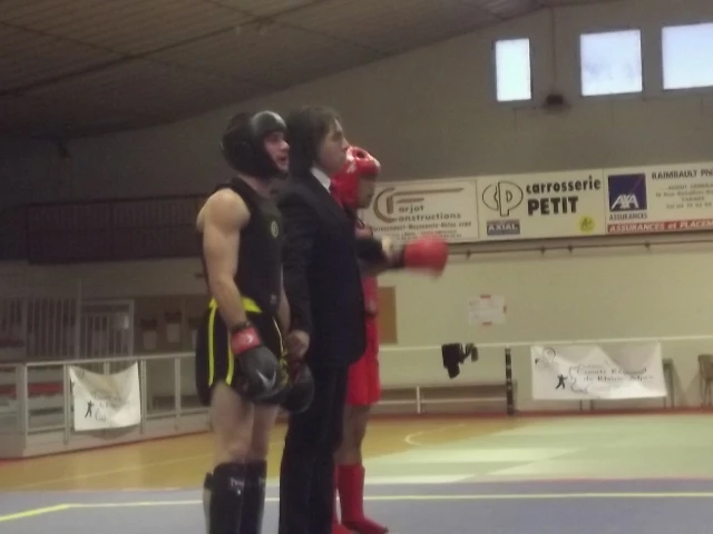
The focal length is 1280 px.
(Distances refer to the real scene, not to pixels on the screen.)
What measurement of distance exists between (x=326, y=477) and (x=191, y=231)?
17.3 m

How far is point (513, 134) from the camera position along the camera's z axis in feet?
69.6

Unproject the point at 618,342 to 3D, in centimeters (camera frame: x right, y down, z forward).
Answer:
(409, 117, 1994)

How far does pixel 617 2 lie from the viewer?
67.7 feet

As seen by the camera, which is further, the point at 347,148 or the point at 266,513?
the point at 266,513

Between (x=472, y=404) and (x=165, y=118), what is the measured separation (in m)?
7.47

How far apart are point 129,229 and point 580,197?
303 inches

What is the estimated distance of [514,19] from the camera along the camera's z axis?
69.4 feet

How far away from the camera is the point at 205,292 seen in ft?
71.2

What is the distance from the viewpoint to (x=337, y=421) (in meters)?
4.72

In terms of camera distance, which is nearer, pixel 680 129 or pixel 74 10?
pixel 74 10

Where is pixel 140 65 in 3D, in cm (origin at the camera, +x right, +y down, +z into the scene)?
(-318, -298, 1888)

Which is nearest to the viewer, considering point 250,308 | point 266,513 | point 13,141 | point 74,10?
point 250,308

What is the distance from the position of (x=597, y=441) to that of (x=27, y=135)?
42.2ft

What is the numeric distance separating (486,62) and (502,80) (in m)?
0.41

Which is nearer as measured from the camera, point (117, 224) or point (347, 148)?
point (347, 148)

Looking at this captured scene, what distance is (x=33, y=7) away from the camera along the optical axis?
1523 cm

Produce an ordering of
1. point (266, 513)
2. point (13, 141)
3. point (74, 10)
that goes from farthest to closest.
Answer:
point (13, 141)
point (74, 10)
point (266, 513)

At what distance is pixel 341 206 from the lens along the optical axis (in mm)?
5137

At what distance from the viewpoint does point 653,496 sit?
6.45 meters

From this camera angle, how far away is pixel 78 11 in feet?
51.6

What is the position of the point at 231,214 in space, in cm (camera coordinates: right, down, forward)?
(-42, -18, 433)

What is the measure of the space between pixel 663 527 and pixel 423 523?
1.11m
